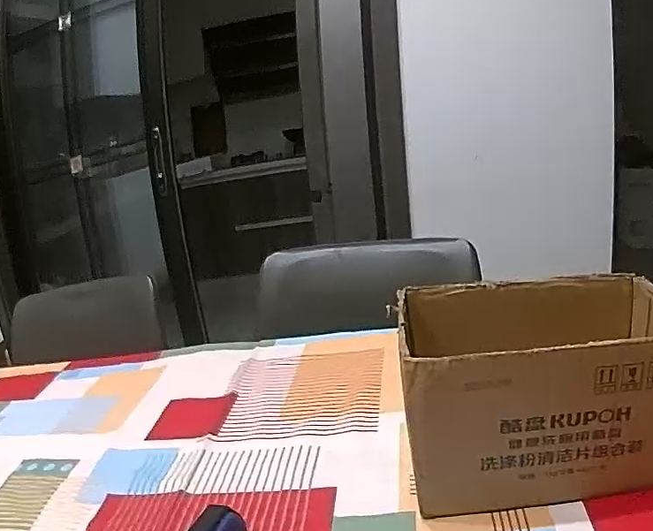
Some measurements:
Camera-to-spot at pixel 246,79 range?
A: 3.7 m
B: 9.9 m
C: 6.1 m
A
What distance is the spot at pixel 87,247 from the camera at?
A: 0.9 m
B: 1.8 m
B
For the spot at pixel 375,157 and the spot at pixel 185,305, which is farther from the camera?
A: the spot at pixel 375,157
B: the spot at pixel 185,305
B
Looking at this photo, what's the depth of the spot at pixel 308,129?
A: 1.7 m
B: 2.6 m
A
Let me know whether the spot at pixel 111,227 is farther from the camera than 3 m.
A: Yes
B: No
B
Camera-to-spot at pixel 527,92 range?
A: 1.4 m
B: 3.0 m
A
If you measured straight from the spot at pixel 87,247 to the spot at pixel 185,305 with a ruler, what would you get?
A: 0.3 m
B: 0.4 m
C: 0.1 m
B
